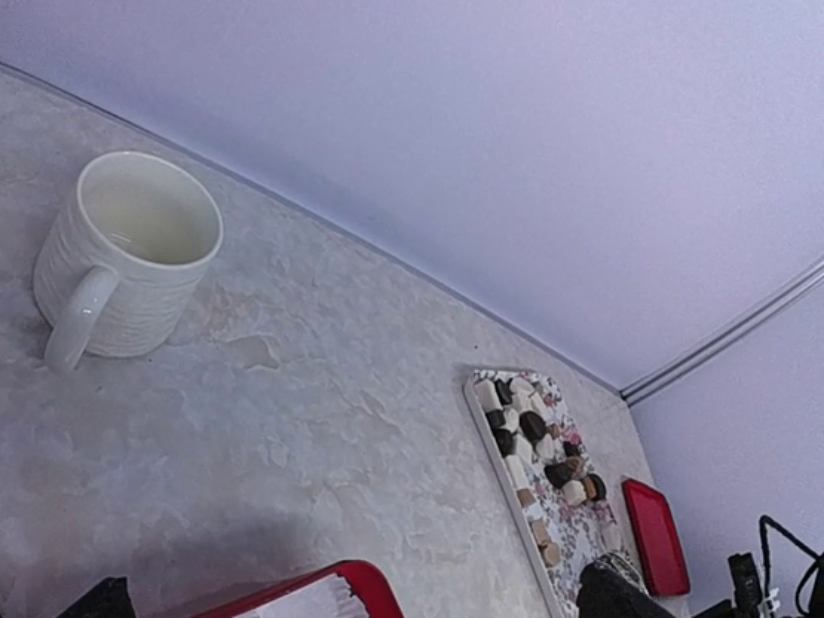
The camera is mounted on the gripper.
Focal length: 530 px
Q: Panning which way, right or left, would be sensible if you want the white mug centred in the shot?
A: left
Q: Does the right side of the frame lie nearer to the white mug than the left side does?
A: no
